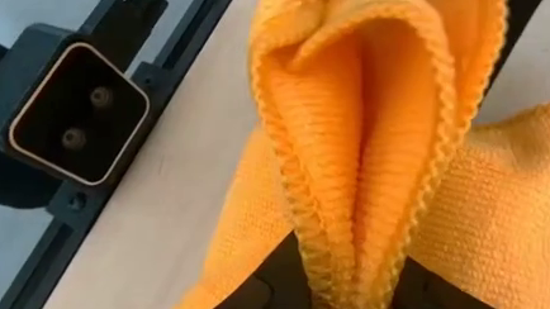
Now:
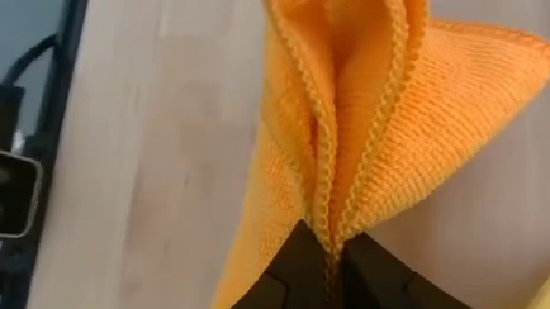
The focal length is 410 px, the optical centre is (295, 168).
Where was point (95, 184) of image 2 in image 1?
[206, 152]
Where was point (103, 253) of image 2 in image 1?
[185, 248]
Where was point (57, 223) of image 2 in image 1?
[140, 183]
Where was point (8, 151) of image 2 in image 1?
[121, 71]
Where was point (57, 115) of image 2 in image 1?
[188, 51]
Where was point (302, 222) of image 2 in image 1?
moved
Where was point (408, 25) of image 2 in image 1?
moved
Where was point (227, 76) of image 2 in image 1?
hidden
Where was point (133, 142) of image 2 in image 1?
hidden
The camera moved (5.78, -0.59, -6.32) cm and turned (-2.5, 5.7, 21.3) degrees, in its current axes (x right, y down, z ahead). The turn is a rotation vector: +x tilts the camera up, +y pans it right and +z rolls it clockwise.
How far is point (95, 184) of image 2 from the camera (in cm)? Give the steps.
In image 1: (206, 152)
Lens distortion: small
Without the rotation = (206, 152) rotated by (2.5, -5.7, -21.3) degrees = (160, 176)
Disparity in x = 160 - 95 = 65 px
Pixels from centre = 160 - 295 = -135 px
Depth = (focal length * move right - pixels from centre * move ahead) / disparity = (410 * 5.78 - (-135) * (-6.32)) / 65 = (2369.8 - 853.2) / 65 = 1516.6 / 65 = 23.3 cm
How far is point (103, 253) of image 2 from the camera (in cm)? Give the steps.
In image 1: (185, 248)
Lens distortion: small
Without the rotation = (185, 248) rotated by (2.5, -5.7, -21.3) degrees = (177, 275)
Disparity in x = 177 - 103 = 74 px
Pixels from centre = 177 - 295 = -118 px
Depth = (focal length * move right - pixels from centre * move ahead) / disparity = (410 * 5.78 - (-118) * (-6.32)) / 74 = (2369.8 - 745.76) / 74 = 1624.04 / 74 = 21.9 cm
